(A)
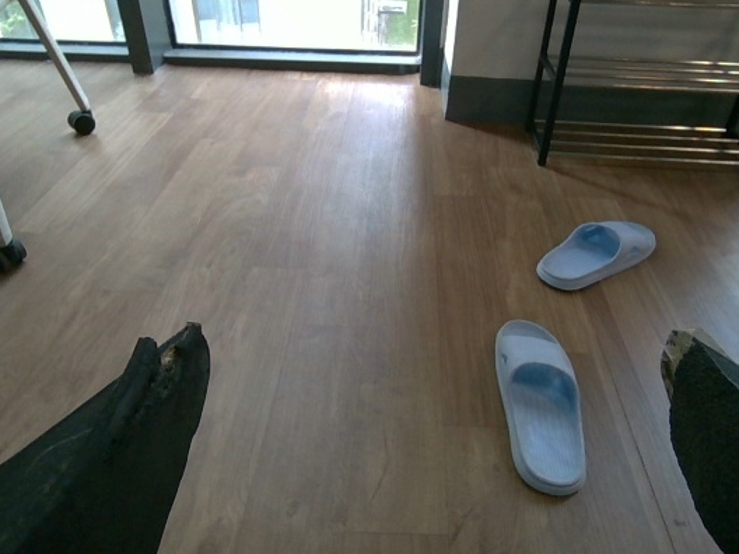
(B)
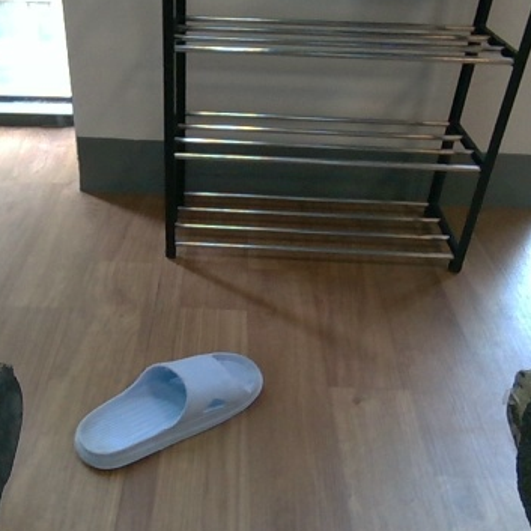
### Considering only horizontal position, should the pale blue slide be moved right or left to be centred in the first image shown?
left

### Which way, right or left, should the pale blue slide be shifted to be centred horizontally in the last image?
right

